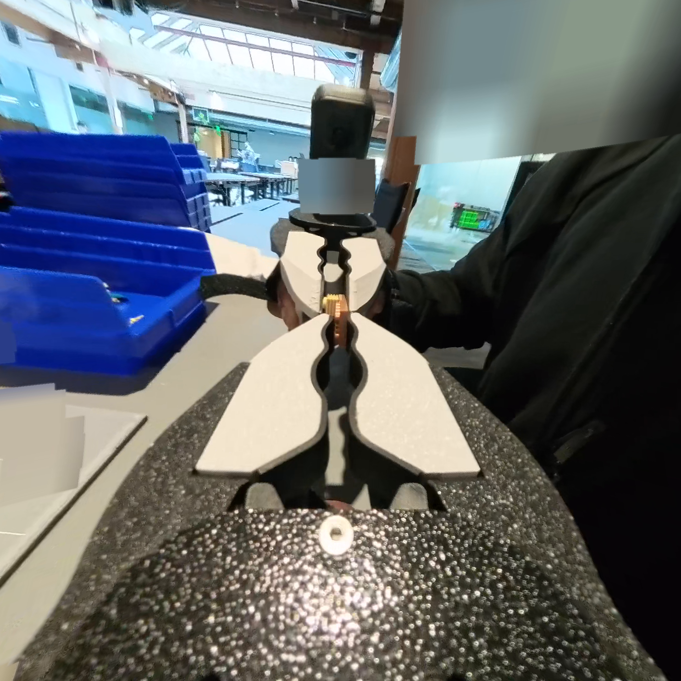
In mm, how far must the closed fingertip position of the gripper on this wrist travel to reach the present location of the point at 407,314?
222

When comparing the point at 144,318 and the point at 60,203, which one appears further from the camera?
the point at 60,203

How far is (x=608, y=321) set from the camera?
17.4 cm

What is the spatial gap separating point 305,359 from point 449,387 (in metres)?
0.046

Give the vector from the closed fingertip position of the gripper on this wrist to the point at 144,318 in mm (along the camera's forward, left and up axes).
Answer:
(129, 186, 10)

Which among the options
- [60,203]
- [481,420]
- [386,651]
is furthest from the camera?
[60,203]

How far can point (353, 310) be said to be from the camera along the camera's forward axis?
152 millimetres

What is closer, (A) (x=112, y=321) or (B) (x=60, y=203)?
(A) (x=112, y=321)

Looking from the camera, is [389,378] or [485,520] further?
[389,378]

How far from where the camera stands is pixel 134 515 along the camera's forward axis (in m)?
0.055

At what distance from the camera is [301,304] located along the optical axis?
0.157 m

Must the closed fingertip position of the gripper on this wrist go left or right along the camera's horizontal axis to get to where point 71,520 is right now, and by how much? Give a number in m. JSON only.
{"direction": "left", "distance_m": 0.155}

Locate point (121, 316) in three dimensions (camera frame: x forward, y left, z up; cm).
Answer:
(23.6, 18.1, 2.0)

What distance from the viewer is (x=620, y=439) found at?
0.544 ft

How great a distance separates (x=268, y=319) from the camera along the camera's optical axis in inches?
16.46

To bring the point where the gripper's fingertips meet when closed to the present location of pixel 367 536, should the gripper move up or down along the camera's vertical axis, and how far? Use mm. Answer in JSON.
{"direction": "down", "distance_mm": 44}

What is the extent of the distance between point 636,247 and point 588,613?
22.9 cm

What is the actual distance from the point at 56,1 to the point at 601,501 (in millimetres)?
7711

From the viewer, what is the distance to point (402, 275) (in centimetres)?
36.3

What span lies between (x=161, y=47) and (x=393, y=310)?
7.199m

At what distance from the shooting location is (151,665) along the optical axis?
0.120 ft

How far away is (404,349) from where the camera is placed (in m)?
0.102

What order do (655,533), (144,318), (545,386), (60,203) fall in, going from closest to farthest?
(655,533)
(545,386)
(144,318)
(60,203)

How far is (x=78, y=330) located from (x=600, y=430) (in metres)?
0.391

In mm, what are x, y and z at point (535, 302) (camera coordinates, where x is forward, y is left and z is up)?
(259, -176, 35)

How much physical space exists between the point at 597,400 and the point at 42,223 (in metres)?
0.621

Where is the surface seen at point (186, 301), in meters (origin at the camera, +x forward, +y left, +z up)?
(0.330, 0.178, 0.045)
